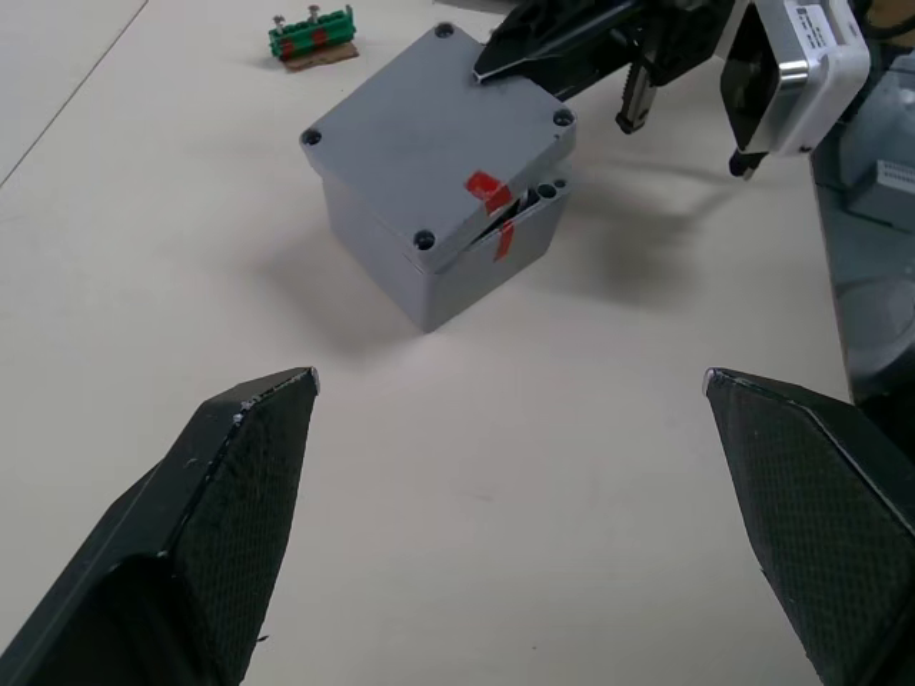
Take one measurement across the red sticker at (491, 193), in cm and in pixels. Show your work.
Real span ≈ 1.5 cm
Edges: (474, 173), (503, 206)
Span in the image = √((503 - 474)² + (206 - 173)²) = 44 px
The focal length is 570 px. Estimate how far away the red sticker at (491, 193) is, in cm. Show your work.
Depth = focal length × real span / span in the image = 570 × 1.5 / 44 = 19.4 cm
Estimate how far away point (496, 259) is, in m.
0.22
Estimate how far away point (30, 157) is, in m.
0.27
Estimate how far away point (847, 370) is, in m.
0.24
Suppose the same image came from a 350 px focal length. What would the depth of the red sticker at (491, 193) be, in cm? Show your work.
Depth = focal length × real span / span in the image = 350 × 1.5 / 44 = 11.9 cm
